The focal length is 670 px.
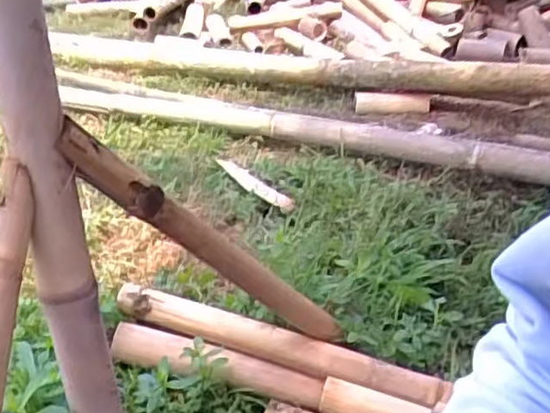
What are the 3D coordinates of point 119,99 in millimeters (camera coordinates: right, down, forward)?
(-431, -296, 1842)

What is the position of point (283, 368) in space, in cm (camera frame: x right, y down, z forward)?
(1.2, 22.6, 94.1)

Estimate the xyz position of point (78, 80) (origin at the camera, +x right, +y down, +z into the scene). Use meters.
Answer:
(-0.603, -0.386, 2.032)

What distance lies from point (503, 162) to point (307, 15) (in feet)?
3.16

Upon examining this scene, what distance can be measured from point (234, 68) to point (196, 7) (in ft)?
2.01

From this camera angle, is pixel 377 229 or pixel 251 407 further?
pixel 377 229

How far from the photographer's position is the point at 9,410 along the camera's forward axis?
2.268ft

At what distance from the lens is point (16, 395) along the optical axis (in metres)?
0.72

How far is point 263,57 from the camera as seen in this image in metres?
1.97

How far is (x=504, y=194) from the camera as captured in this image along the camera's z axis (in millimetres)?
1408

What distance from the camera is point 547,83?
5.105 ft

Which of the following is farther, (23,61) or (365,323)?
(365,323)

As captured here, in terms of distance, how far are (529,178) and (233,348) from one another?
794 mm

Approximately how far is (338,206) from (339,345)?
458 mm

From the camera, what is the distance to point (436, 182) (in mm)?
1421

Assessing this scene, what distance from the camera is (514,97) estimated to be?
5.509ft

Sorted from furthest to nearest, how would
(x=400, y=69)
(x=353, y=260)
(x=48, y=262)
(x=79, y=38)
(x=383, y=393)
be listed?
(x=79, y=38), (x=400, y=69), (x=353, y=260), (x=383, y=393), (x=48, y=262)

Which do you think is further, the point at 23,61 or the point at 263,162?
the point at 263,162

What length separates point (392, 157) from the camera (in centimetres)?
152.6

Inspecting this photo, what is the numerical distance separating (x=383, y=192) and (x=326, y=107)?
443 millimetres

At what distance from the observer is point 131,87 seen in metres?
1.92

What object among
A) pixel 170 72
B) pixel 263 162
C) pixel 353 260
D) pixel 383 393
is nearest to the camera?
pixel 383 393

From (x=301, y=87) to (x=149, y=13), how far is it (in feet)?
3.30
